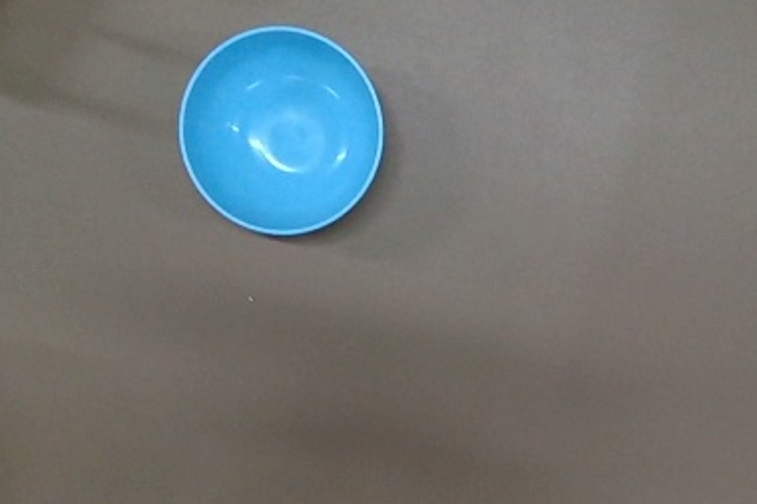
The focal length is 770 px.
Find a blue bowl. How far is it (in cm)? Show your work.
Position in the image: (281, 112)
Endpoints: (281, 26), (281, 234)
Size in the image = 234 - 26 = 208 px
True size ≈ 13.6 cm
Depth = focal length * true size / size in the image = 770 * 13.6 / 208 = 50.3 cm
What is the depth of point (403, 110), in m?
0.55
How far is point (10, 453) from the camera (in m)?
0.59
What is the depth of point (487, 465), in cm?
58.5
